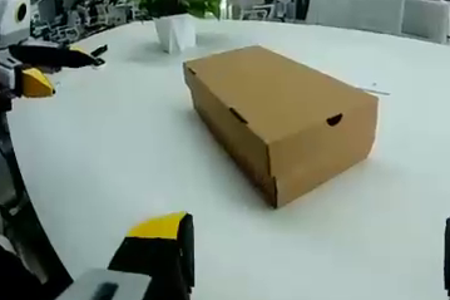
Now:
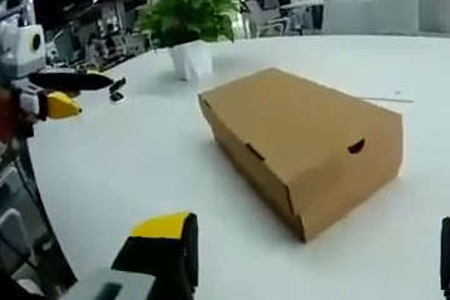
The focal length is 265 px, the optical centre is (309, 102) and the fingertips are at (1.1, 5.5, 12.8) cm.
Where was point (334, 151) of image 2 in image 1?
[314, 122]
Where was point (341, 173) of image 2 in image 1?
[318, 143]
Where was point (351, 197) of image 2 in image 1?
[325, 170]
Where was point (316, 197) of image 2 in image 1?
[293, 164]
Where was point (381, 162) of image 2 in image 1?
[355, 140]
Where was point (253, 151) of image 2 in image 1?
[236, 114]
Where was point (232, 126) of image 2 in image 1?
[216, 90]
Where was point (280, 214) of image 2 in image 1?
[254, 180]
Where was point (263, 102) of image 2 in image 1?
[248, 73]
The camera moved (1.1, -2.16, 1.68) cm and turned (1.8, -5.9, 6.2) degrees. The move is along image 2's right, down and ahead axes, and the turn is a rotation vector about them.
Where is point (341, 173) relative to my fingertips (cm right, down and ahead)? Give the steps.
Match in image 1: (318, 143)
Lens distortion: too large to triangulate
Depth by eye ~ 25.0 cm
Right of the camera ~ 3.2 cm
Down from the camera ~ 7.0 cm
From the fingertips = (right, down, depth) - fingertips = (3.2, 7.0, 25.0) - (1.1, 5.5, 12.8) = (2.1, 1.5, 12.2) cm
If I closed now, would that point be between the fingertips? no
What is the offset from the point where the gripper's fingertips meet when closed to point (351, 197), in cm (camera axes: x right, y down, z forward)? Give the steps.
Match in image 1: (325, 170)
Lens distortion: too large to triangulate
Depth by eye ~ 27.4 cm
Right of the camera ~ 4.7 cm
Down from the camera ~ 10.5 cm
From the fingertips = (right, down, depth) - fingertips = (4.7, 10.5, 27.4) - (1.1, 5.5, 12.8) = (3.6, 5.0, 14.6) cm
If I closed now, would that point be between the fingertips? no
